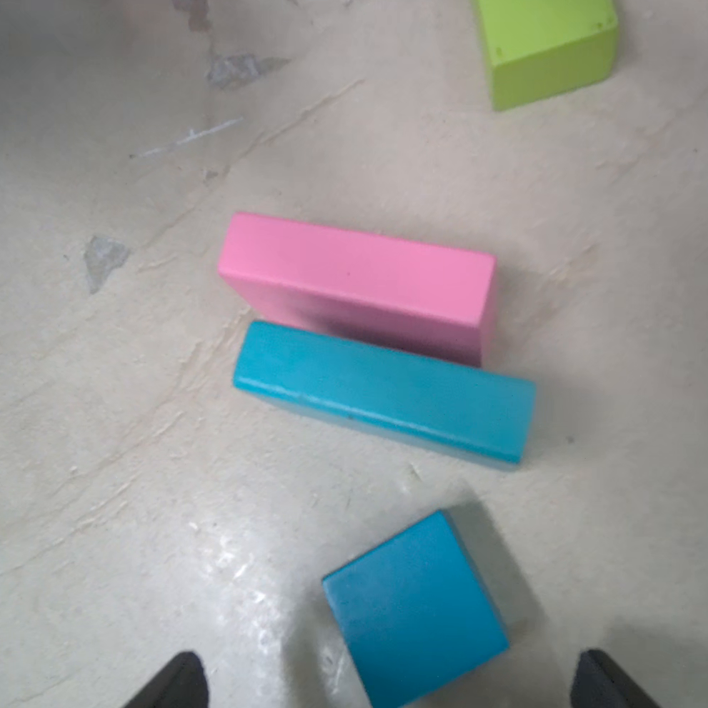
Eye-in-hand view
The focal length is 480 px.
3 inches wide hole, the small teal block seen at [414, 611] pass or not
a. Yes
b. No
a.
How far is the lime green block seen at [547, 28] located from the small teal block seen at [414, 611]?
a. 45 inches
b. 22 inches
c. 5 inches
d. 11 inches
c.
